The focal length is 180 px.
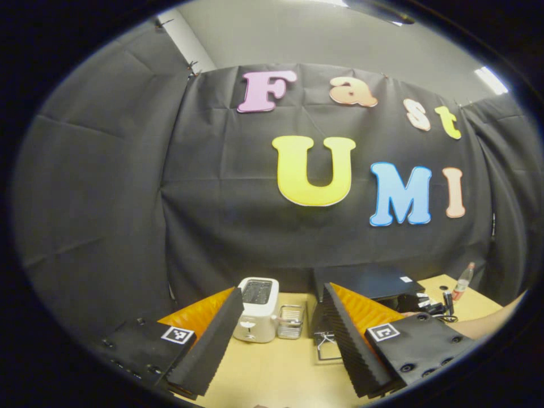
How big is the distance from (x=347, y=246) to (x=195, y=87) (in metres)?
1.225

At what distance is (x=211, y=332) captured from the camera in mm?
71

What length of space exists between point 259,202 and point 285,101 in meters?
0.553

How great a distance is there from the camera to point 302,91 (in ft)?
2.344

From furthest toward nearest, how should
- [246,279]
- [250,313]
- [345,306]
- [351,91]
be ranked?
[351,91], [246,279], [250,313], [345,306]

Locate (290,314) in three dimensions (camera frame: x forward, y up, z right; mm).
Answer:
(530, -447, 64)

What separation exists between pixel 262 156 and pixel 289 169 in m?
0.133

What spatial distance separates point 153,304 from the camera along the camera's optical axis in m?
0.532

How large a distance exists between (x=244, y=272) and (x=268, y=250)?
172 mm

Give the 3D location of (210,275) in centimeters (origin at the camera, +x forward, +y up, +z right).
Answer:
(76.7, -38.5, -29.6)

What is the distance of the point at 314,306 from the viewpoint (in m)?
0.420

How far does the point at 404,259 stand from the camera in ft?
2.242

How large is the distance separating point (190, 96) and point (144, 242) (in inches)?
33.72

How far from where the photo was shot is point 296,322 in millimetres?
411

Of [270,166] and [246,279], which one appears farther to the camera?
[270,166]

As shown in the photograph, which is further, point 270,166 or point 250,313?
point 270,166

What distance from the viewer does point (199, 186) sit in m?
0.736

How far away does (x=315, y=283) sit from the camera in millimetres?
506

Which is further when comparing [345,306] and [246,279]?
[246,279]

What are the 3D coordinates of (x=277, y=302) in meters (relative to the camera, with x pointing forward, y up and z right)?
(0.482, -0.343, 0.016)

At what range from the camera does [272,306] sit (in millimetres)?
414

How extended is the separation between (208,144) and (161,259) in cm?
61.6

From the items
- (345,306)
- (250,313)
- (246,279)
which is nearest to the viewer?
(345,306)
